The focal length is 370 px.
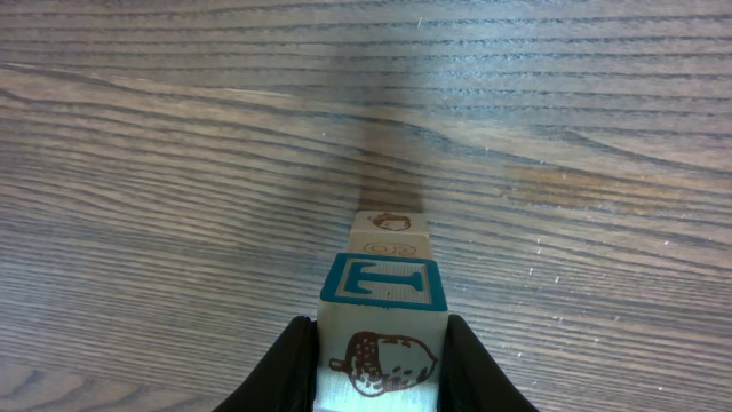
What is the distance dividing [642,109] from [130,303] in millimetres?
260

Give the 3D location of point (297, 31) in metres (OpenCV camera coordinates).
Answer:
(-0.029, -0.074, 0.156)

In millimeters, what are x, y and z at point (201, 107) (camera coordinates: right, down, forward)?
(-74, -45, 166)

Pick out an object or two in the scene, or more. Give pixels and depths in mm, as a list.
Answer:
- tower [389, 238]: 140 mm

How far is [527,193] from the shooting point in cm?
16.6

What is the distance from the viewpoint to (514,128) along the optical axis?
159 mm

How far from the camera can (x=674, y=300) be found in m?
0.173

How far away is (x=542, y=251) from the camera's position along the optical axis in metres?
0.171

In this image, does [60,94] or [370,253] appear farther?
[60,94]

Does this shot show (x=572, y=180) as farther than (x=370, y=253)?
Yes

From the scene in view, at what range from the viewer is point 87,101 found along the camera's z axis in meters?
0.169

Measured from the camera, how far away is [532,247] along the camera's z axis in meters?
0.171

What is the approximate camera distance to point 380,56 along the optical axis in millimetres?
156

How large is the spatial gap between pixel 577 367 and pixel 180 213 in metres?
0.211

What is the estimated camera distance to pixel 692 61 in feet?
0.484

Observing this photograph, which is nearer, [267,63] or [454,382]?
[454,382]

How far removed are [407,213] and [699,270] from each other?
13.6cm

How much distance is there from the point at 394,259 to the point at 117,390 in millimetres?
201
